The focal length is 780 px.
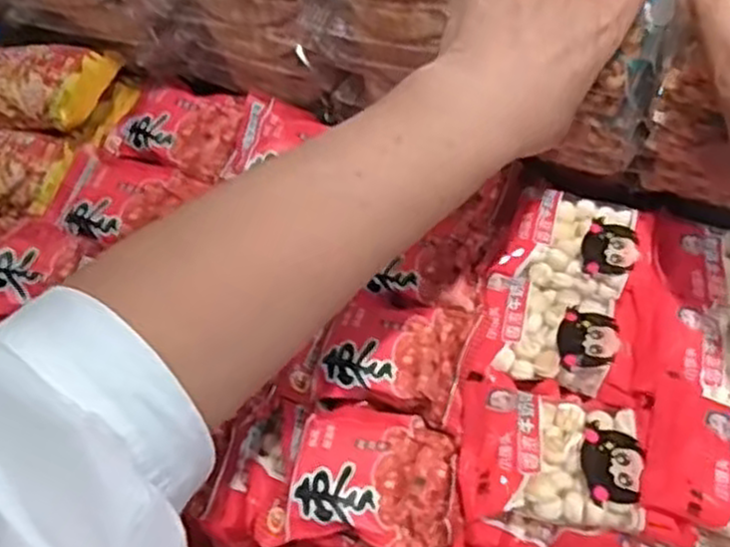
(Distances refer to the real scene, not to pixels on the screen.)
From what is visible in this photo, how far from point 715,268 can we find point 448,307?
173mm

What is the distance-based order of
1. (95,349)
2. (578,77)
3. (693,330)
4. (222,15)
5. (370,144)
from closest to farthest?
1. (95,349)
2. (370,144)
3. (578,77)
4. (693,330)
5. (222,15)

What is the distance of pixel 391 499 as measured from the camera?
37.4 cm

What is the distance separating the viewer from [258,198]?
28.6cm

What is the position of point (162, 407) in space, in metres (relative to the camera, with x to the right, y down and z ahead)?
(-0.066, 0.044, 0.259)

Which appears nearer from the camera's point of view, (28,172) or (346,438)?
(346,438)

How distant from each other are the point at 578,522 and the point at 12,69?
0.416 m

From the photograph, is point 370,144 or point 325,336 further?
point 325,336

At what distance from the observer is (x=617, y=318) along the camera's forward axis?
44.0cm

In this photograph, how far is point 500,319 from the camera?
1.459 feet

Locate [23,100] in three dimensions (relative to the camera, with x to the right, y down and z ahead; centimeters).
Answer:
(-20.5, -10.5, 48.0)

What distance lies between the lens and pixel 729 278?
466mm

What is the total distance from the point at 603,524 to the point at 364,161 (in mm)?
208

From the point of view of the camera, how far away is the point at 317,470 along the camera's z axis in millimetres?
385

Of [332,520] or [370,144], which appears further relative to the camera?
[332,520]

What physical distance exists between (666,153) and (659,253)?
2.40 inches

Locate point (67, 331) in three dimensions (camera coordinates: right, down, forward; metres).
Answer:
(-0.094, 0.018, 0.252)

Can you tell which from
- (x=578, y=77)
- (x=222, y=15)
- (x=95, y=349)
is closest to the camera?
(x=95, y=349)

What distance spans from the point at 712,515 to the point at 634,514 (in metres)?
0.034

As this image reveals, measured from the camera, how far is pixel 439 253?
453 millimetres

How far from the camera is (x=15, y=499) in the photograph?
0.217m

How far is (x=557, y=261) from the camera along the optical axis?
0.475 m

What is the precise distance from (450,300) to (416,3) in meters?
0.163
